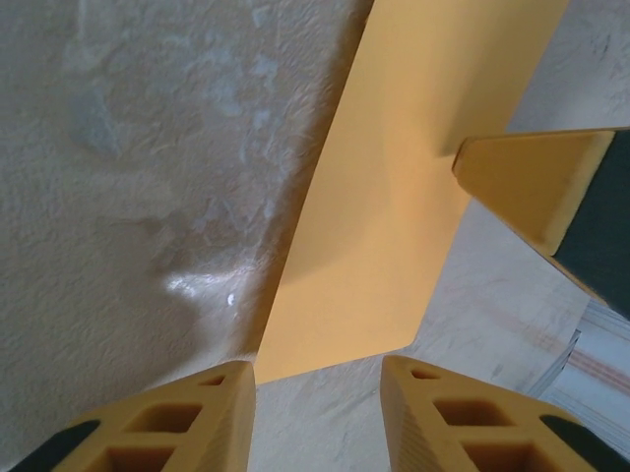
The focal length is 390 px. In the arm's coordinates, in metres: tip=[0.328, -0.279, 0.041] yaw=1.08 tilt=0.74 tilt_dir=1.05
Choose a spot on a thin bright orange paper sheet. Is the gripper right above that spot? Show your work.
Thin bright orange paper sheet: at (443, 69)
Going straight down, the gripper lands at: (259, 326)
Gap right in the image: about 0.070 m
Gap up in the image: about 0.065 m
Image right, in the arm's axes = (cos(yaw), sin(yaw)) = (cos(1.08), sin(1.08)) = (0.471, 0.882)
Image up, in the arm's axes = (-sin(yaw), cos(yaw)) = (-0.882, 0.471)
Move = gap right * image right + gap up * image up = 0.070 * (0.471, 0.882) + 0.065 * (-0.882, 0.471) = (-0.024, 0.092) m
New position = tip + move = (0.328, -0.279) + (-0.024, 0.092) = (0.304, -0.187) m
Distance to move = sqrt((-0.024)^2 + 0.092^2) = 0.095 m
Lined up (within 0.02 m)? 0.095 >= 0.02, so no
